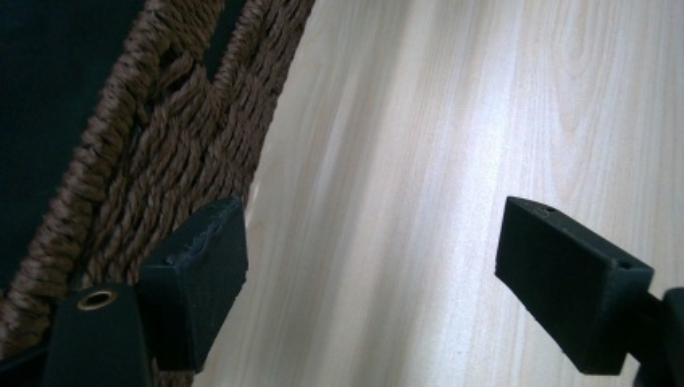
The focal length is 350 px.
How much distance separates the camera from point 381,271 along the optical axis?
198 millimetres

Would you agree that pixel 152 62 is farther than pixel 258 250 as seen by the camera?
No

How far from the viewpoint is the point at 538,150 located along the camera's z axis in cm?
20.7

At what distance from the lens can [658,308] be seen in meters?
0.06

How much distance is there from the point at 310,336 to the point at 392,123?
135 millimetres

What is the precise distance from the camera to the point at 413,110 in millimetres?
221

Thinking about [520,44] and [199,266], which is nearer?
[199,266]

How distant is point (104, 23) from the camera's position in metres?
0.20

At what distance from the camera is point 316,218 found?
0.21 meters

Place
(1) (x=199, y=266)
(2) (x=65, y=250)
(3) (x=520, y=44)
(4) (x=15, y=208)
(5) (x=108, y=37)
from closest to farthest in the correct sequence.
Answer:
(1) (x=199, y=266)
(2) (x=65, y=250)
(4) (x=15, y=208)
(5) (x=108, y=37)
(3) (x=520, y=44)

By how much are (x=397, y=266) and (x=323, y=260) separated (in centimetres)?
4.3

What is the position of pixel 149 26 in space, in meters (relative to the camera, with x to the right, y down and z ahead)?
(-0.058, -0.050, 0.104)

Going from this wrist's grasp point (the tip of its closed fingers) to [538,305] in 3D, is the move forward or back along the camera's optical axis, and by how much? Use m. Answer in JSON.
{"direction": "back", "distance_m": 0.030}

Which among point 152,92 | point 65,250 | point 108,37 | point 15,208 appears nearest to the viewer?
point 65,250

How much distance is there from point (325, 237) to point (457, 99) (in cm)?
12.0

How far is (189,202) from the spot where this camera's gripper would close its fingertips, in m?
0.08

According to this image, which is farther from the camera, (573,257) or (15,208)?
(15,208)

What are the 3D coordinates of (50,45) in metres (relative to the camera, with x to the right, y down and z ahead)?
(-0.159, -0.081, 0.190)

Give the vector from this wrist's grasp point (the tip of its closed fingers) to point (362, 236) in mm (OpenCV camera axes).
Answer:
(2, 17, 91)

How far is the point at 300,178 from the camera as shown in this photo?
217 millimetres

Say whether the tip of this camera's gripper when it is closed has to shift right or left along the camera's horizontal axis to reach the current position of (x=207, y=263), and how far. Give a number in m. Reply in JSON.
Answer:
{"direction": "left", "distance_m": 0.038}

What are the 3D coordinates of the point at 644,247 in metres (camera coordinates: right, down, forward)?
(0.163, 0.029, 0.187)

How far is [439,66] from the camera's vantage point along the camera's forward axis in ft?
0.74

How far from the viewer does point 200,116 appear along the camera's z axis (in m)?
0.14

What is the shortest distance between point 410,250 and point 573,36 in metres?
0.17

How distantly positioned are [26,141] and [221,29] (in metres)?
0.12

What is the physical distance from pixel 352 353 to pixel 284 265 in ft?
0.20
